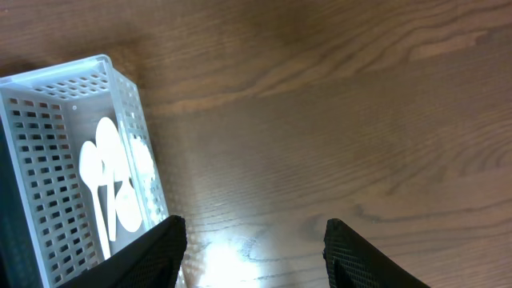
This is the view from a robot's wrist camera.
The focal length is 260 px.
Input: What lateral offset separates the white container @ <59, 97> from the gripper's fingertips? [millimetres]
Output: left: 253
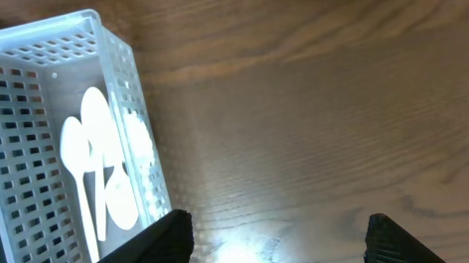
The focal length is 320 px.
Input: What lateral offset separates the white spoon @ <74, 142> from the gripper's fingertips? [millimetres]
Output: left: 223
